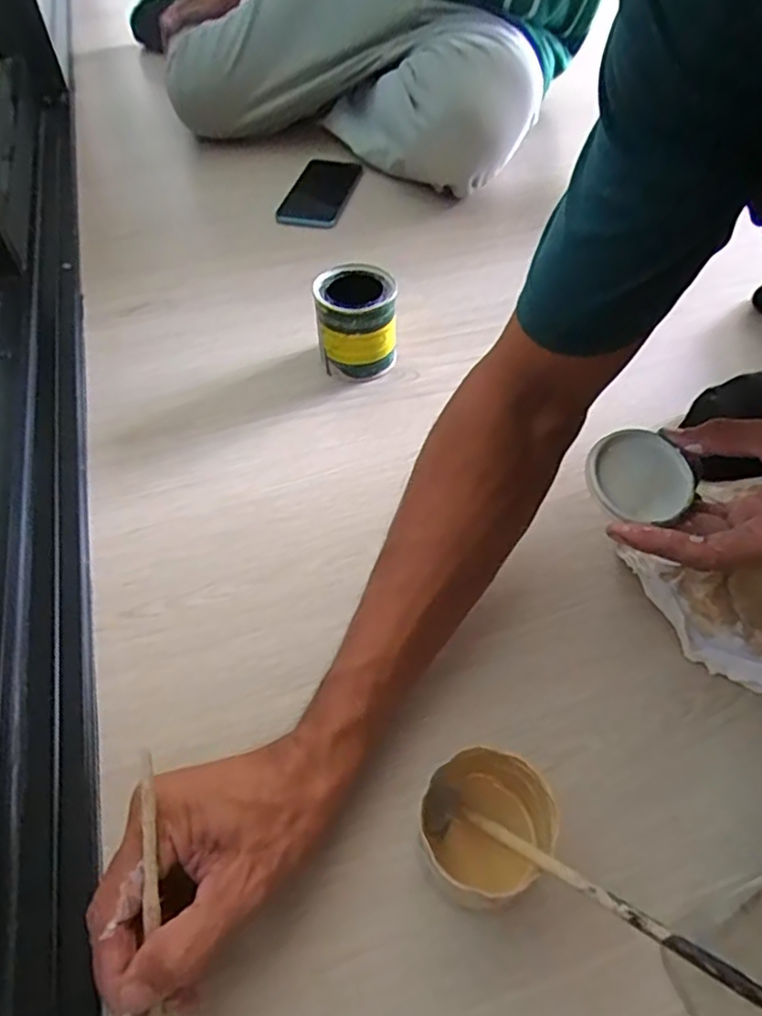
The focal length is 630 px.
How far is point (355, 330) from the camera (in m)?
0.55
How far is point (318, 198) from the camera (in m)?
0.81
